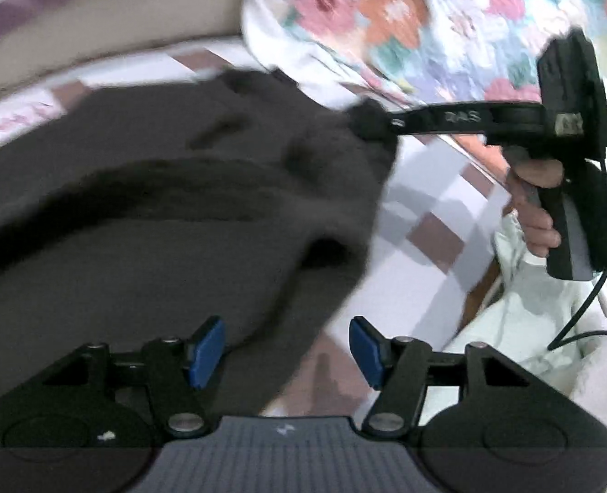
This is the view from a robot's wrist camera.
Measured in 3D, the distance from the checked bed @ (431, 199) to the dark sweater @ (134, 218) is 31.4 centimetres.
The distance of point (544, 64) from point (166, 352) is about 29.2 centimetres.
The dark sweater @ (134, 218) lies at roughly 19.4 centimetres from the camera.
